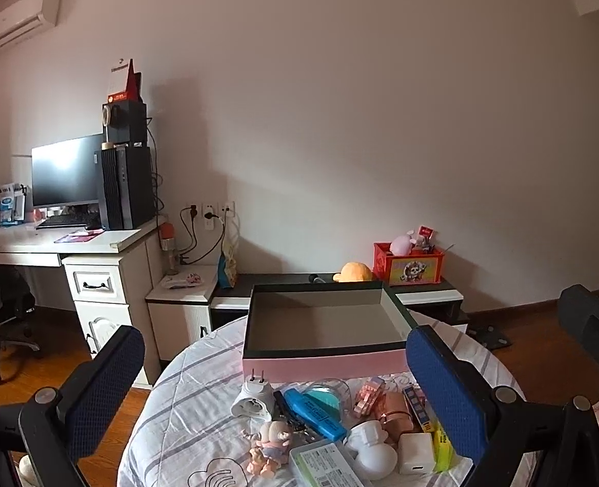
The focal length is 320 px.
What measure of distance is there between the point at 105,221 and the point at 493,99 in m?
2.139

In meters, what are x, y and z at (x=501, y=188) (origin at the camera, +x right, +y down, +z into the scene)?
(1.208, -0.317, 1.584)

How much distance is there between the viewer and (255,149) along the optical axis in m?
1.474

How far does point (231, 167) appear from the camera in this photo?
1.489m

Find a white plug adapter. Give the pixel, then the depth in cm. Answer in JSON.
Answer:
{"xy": [252, 395], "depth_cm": 35.1}

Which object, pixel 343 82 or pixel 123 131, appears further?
pixel 343 82

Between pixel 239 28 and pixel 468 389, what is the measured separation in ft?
5.596

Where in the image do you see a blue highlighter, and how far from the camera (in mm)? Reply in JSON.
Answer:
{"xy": [313, 414], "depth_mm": 320}

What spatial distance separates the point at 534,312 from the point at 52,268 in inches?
133.10

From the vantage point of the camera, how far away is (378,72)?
4.612ft

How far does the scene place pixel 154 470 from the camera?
0.254 m

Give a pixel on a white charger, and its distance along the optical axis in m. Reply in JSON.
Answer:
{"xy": [416, 454], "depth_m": 0.272}

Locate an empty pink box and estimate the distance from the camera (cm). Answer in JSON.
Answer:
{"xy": [323, 327], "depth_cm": 57.3}

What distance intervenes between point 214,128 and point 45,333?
167.4 cm

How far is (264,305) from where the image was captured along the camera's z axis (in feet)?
2.076

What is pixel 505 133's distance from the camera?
1506 mm

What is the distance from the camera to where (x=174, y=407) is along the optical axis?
0.354 meters

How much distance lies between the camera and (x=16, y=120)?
1306mm

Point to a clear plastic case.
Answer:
(331, 476)

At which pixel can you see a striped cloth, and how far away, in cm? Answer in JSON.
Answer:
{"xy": [198, 417], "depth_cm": 34.4}

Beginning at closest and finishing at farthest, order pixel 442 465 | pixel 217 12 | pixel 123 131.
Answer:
pixel 442 465, pixel 123 131, pixel 217 12

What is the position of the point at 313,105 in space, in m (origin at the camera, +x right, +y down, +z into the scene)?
(0.077, -0.668, 1.435)

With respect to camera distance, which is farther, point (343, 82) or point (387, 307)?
point (343, 82)
